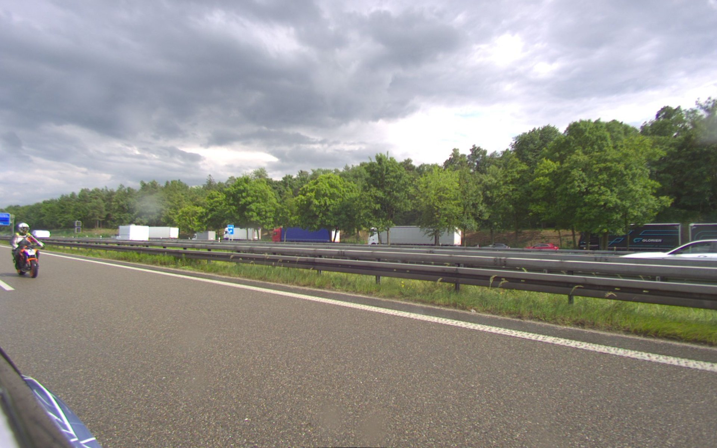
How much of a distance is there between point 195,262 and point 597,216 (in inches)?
1181

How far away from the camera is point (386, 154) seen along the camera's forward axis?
47.4 m

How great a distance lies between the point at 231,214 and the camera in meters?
62.2

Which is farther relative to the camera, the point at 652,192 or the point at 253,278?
the point at 652,192

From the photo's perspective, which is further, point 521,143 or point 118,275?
point 521,143

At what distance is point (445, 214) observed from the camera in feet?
131

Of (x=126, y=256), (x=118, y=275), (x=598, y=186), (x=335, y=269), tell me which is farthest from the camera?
(x=598, y=186)

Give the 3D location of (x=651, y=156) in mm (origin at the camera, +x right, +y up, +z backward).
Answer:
(23447, 5078, -29285)

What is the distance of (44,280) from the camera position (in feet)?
37.3

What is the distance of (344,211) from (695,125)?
56.5 m

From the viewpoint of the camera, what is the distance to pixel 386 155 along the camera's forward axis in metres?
47.3

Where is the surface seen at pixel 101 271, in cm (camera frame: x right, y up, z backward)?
(-933, -177, -1380)

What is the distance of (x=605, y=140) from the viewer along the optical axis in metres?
32.2

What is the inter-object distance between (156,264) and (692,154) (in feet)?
198

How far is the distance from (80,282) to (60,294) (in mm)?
2499

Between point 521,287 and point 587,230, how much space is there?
2819 cm

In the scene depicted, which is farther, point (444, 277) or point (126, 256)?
point (126, 256)

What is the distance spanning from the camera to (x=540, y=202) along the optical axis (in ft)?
108

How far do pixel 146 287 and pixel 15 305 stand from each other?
8.55 feet

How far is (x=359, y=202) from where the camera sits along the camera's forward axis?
4548cm

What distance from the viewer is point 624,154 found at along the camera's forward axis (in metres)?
29.3

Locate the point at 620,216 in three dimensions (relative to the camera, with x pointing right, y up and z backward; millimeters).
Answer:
(20267, 471, -28195)

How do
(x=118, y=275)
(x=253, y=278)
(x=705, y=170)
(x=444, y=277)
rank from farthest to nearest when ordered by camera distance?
(x=705, y=170) > (x=118, y=275) > (x=253, y=278) > (x=444, y=277)
